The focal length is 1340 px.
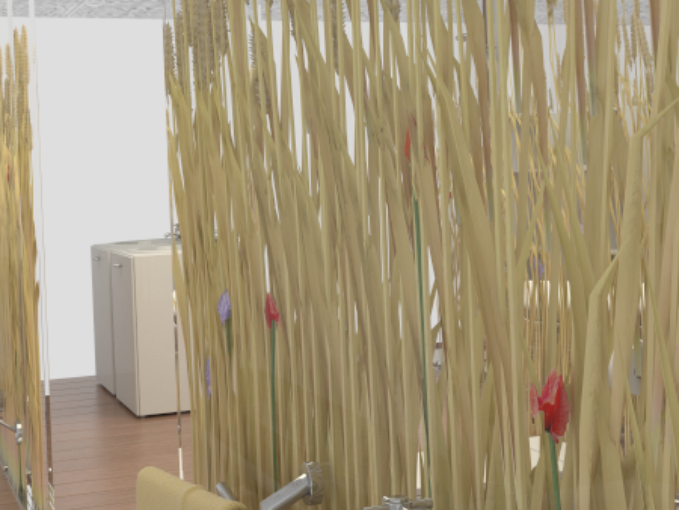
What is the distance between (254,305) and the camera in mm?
1727

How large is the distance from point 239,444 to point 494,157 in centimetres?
92

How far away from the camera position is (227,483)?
1921 mm

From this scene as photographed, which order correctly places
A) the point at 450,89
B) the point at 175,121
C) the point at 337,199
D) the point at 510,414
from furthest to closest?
1. the point at 175,121
2. the point at 337,199
3. the point at 450,89
4. the point at 510,414

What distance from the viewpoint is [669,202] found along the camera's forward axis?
2.56ft

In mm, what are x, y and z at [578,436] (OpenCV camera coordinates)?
(163, 125, 910)

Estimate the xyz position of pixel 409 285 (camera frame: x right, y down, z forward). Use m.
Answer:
(0.06, 0.03, 1.20)

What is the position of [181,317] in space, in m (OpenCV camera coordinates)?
(-0.24, 0.10, 2.16)

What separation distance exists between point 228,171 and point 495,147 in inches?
33.5

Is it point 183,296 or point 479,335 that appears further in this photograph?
point 183,296

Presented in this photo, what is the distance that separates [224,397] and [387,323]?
0.69 metres

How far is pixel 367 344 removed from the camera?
1.32 meters

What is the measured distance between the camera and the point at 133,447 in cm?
607

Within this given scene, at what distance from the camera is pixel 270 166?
1.62m

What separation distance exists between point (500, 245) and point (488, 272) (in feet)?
0.10

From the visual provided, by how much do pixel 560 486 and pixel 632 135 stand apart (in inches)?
10.6

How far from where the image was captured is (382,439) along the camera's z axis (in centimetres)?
129

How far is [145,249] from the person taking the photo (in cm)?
720

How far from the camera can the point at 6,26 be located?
4.71m

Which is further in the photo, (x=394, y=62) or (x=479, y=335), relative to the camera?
(x=394, y=62)

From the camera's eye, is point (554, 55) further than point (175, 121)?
No

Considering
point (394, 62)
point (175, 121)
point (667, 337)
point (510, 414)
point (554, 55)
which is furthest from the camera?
point (175, 121)

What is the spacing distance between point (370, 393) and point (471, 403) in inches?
9.7
